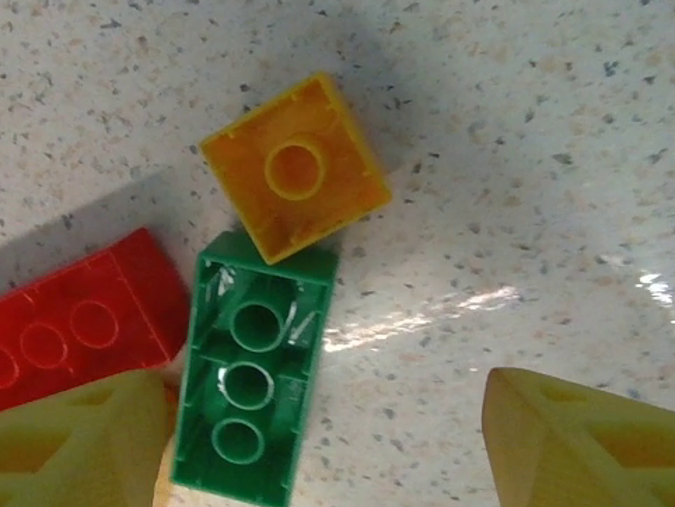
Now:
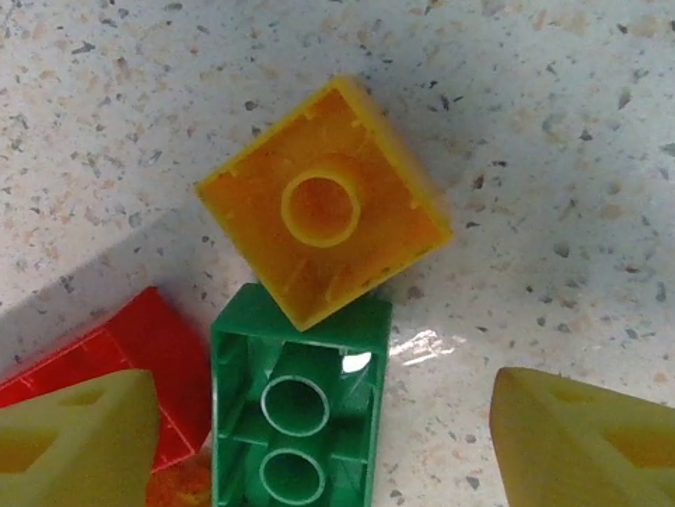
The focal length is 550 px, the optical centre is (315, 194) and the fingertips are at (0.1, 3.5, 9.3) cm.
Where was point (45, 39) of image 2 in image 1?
[78, 13]
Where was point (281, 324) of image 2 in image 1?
[253, 259]
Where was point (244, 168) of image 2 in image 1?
[239, 133]
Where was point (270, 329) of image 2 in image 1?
[245, 262]
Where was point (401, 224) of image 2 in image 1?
[354, 189]
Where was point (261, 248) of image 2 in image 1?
[244, 197]
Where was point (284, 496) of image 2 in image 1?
[239, 402]
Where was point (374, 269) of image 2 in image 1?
[331, 220]
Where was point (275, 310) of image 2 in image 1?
[249, 246]
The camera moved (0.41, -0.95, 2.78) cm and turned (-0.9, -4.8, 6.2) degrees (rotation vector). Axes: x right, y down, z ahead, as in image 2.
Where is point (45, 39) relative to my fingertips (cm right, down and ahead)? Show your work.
Same point in image 1: (78, 13)
Lens distortion: small
Corrected for the turn = (78, 13) rotated by (0.9, 4.8, -6.2) degrees = (112, 33)
Parallax in x = 112 - 45 = 67 px
Pixels from centre = 112 - 315 = -203 px
Depth = (focal length * move right - pixels from centre * move ahead) / parallax = (550 * 0.41 - (-203) * 2.78) / 67 = (225.5 - (-564.34)) / 67 = 789.84 / 67 = 11.8 cm
Right of the camera = (x - centre x) * depth / focal length = (45 - 315) * 11.8 / 550 = -5.8 cm
Down from the camera = (y - centre y) * depth / focal length = (39 - 194) * 11.8 / 550 = -3.3 cm
From the fingertips = (right, down, depth) - fingertips = (-5.8, -3.3, 11.8) - (0.1, 3.5, 9.3) = (-5.9, -6.8, 2.5) cm
Between the fingers? no
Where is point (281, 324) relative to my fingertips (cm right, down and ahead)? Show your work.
Same point in image 1: (253, 259)
Lens distortion: small
Corrected for the turn = (253, 259) rotated by (0.9, 4.8, -6.2) degrees = (306, 254)
Parallax in y = 254 - 324 = -70 px
Pixels from centre = 254 - 194 = 60 px
Depth = (focal length * move down - pixels from centre * move ahead) / parallax = (550 * (-0.95) - 60 * 2.78) / (-70) = (-522.5 - 166.8) / (-70) = -689.3 / (-70) = 9.8 cm
Right of the camera = (x - centre x) * depth / focal length = (281 - 315) * 9.8 / 550 = -0.6 cm
Down from the camera = (y - centre y) * depth / focal length = (324 - 194) * 9.8 / 550 = 2.3 cm
From the fingertips = (right, down, depth) - fingertips = (-0.6, 2.3, 9.8) - (0.1, 3.5, 9.3) = (-0.7, -1.2, 0.5) cm
Between the fingers? maybe
